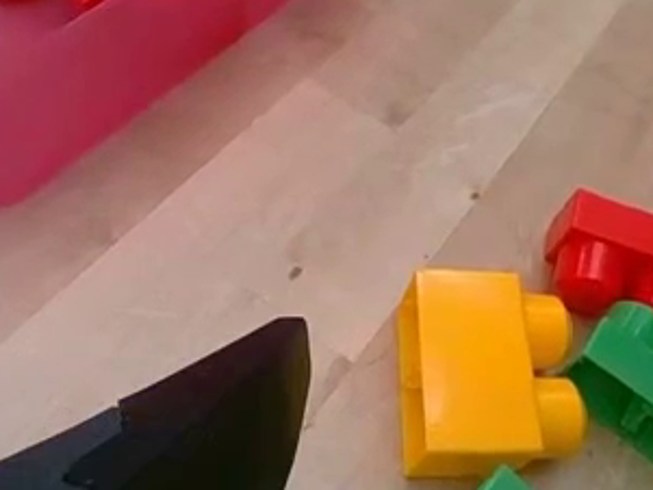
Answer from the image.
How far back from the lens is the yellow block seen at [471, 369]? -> 22.7cm.
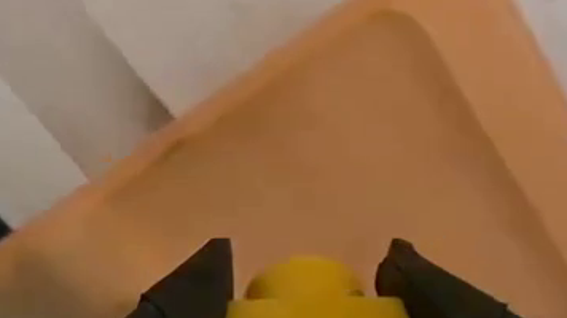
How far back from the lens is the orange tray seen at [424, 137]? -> 21.5cm.
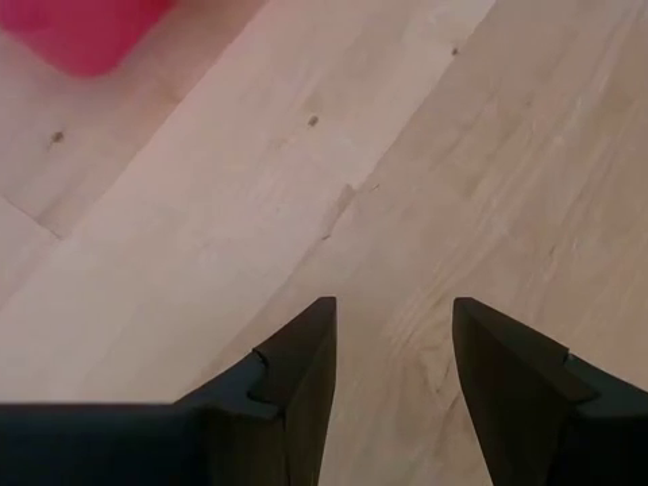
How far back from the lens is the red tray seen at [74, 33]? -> 18.2cm.
